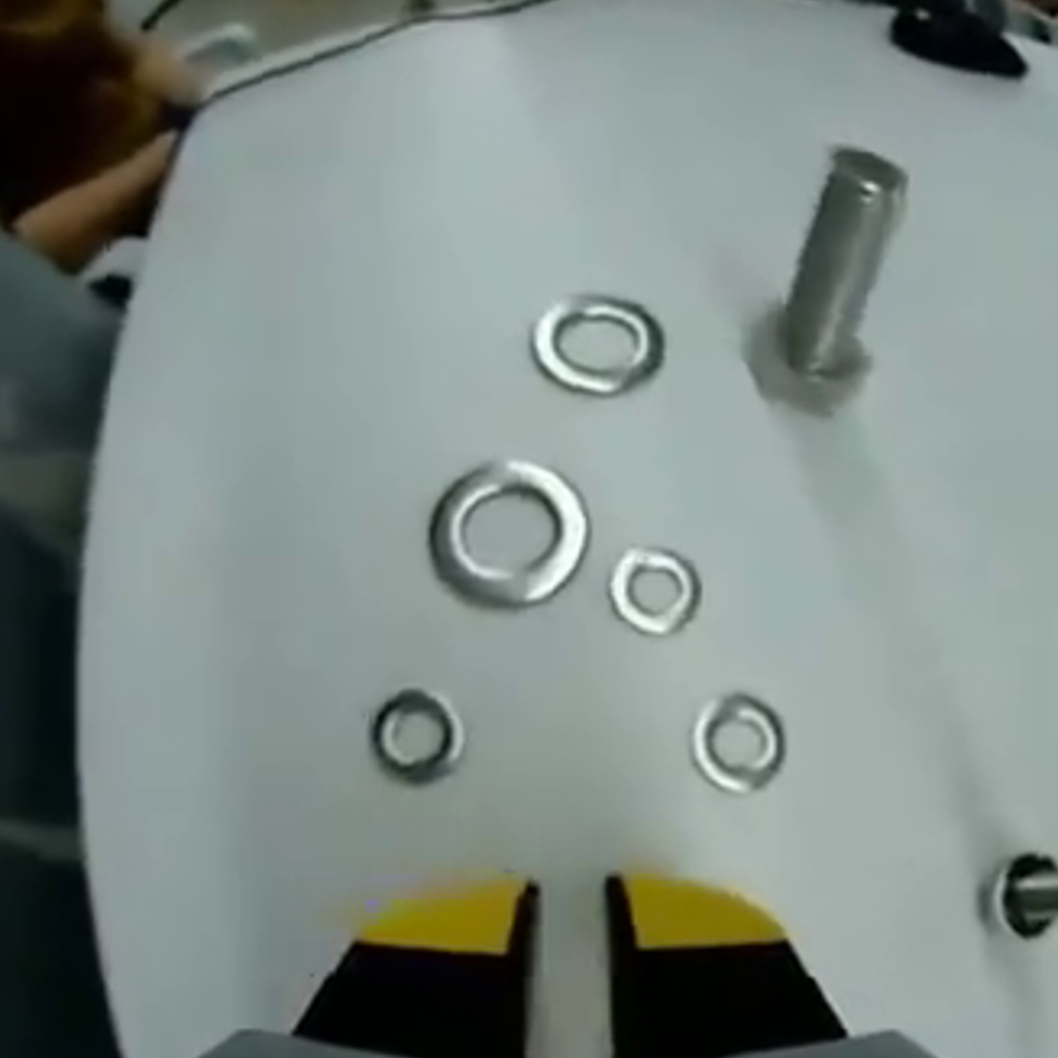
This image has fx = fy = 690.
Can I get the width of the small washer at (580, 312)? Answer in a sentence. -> The small washer at (580, 312) has a width of 4 centimetres.
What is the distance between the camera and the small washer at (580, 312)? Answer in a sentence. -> The estimated depth of the small washer at (580, 312) from the camera is 19 centimetres.
